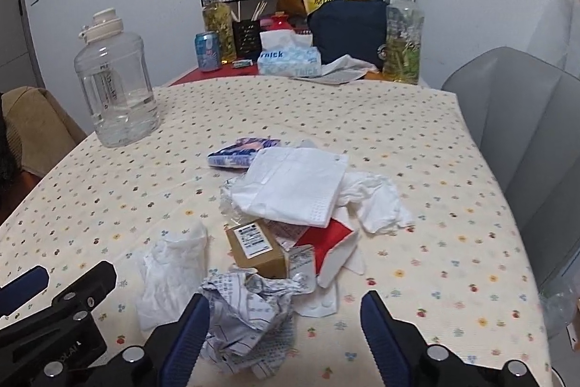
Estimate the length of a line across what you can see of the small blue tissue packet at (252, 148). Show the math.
Physical size ≈ 7.3 cm
Edge pixels: (216, 168), (273, 138)
Apparent size = sqrt((273 - 216)^2 + (168 - 138)^2) = 64 px
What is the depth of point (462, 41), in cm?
78.3
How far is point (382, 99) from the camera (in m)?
0.493
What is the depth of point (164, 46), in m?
1.006
